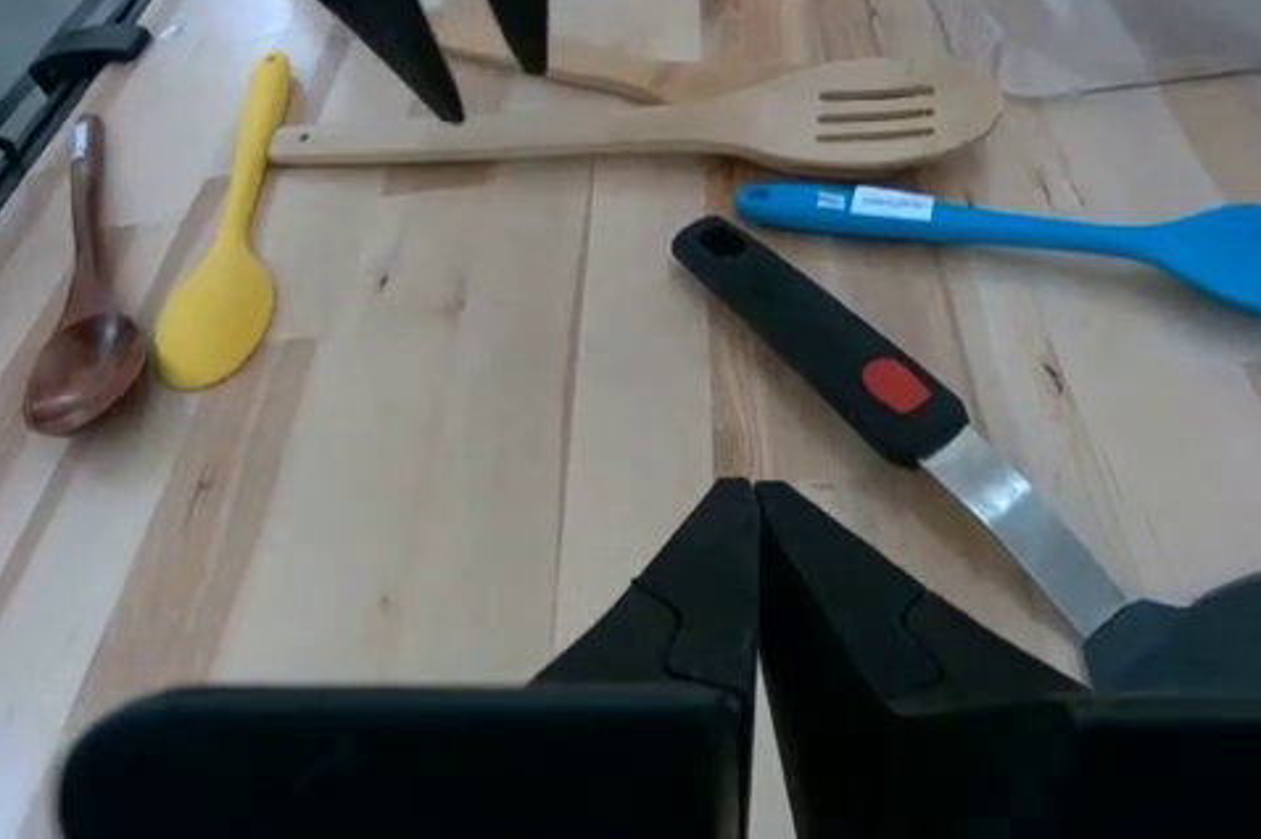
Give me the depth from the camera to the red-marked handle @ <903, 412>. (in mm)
About 227 millimetres.
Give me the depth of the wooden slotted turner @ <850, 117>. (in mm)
About 319 millimetres.
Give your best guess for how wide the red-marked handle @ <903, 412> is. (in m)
Something like 0.024 metres.
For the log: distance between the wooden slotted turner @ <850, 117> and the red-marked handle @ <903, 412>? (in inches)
My estimate is 5.5 inches.
